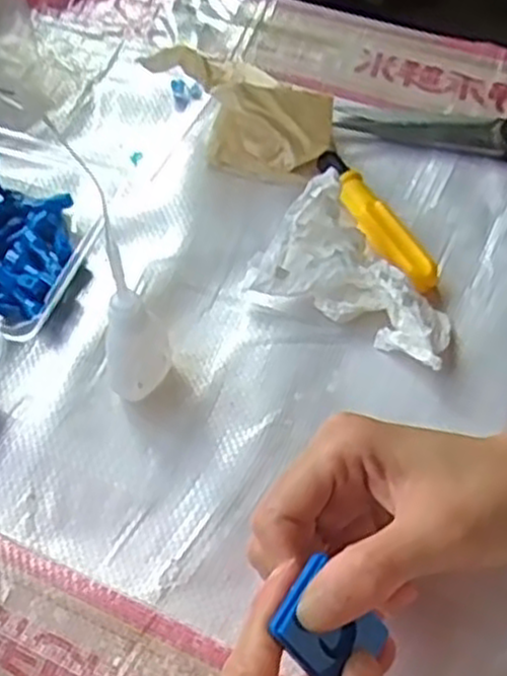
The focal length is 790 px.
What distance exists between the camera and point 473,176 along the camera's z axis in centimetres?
46.1

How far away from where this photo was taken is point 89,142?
0.496 meters

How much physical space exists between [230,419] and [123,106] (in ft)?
0.774

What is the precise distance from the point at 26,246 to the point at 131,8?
8.83 inches

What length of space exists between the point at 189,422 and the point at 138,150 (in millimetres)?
183

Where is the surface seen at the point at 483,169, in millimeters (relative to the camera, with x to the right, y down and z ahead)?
(129, -93, 464)

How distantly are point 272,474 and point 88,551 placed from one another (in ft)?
0.294

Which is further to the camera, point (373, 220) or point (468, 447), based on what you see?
point (373, 220)

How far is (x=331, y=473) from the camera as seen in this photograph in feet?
0.938

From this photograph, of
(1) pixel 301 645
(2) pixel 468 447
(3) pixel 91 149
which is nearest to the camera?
(1) pixel 301 645

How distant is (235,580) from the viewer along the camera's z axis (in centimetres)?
33.2

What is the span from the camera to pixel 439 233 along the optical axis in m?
0.443

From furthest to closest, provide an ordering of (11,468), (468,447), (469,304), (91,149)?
1. (91,149)
2. (469,304)
3. (11,468)
4. (468,447)

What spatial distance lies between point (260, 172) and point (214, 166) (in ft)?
0.087

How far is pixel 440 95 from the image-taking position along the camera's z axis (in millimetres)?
501

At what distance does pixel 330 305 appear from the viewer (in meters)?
0.402

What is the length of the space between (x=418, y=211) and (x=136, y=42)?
22.9cm

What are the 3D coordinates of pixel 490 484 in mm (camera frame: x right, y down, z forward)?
(84, 53, 280)

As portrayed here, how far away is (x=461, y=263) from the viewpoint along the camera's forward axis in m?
0.421

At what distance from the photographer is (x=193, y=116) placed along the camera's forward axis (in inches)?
19.85

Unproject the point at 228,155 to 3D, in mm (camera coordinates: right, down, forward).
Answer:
(-15, -103, 470)

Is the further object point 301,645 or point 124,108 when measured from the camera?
point 124,108

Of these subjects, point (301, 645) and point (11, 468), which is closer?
point (301, 645)
